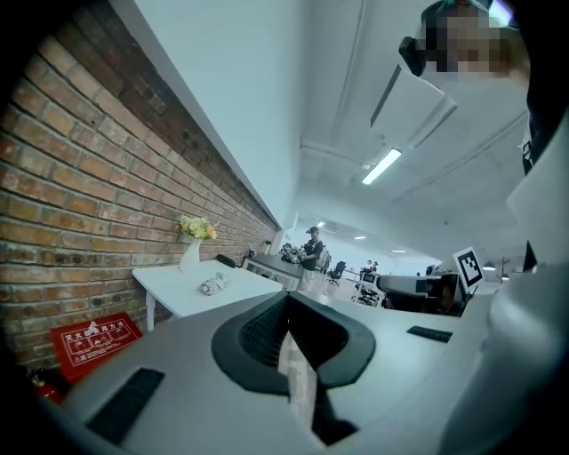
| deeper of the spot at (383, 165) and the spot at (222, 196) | spot at (383, 165) |
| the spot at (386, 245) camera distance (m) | 4.53 |
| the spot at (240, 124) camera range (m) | 0.57 |
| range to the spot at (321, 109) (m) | 1.52 |
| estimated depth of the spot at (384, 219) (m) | 3.30 |
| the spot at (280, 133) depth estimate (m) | 1.10 |
